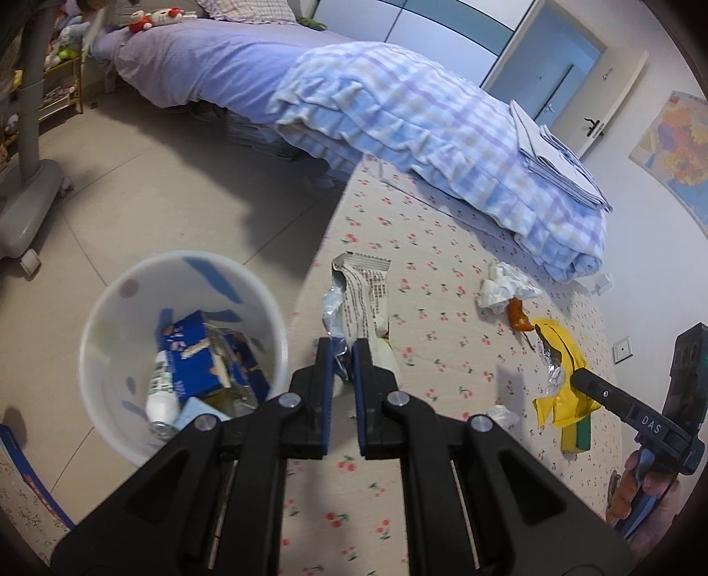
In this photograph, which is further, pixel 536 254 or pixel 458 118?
pixel 536 254

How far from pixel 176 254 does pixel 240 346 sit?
11.0 centimetres

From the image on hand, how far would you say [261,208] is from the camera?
0.702 m

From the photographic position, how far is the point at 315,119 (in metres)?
0.414

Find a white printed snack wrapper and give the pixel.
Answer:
[365,293]

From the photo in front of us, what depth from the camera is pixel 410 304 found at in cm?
27.4

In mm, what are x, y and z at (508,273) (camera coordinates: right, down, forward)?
(218, -7, 312)

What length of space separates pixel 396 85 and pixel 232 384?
48.9 cm

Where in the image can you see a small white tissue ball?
(502, 414)

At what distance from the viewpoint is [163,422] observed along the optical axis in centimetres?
18.7

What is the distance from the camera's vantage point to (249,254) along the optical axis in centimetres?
61.0

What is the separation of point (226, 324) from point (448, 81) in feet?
1.805

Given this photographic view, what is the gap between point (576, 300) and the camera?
470mm

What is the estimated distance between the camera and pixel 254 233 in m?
0.648

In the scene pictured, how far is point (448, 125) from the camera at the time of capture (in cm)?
36.9

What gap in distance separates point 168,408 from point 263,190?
66.7cm

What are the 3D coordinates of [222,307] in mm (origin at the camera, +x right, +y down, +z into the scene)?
(-129, 31, 271)

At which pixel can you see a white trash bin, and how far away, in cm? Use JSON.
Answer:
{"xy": [111, 310], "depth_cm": 17.8}

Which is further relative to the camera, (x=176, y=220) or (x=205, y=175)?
(x=205, y=175)

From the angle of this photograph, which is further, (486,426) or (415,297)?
(415,297)
